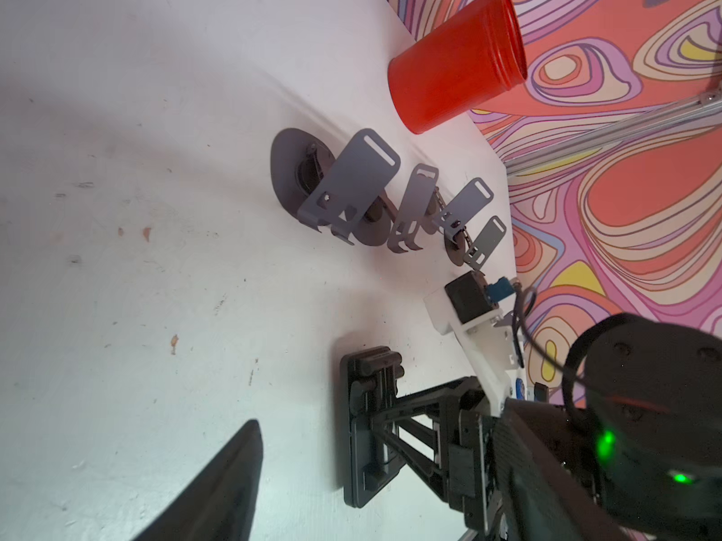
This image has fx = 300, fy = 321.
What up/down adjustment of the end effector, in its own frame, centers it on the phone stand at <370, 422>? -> 6 inches down
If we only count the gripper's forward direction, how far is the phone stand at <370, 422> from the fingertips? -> 4 inches
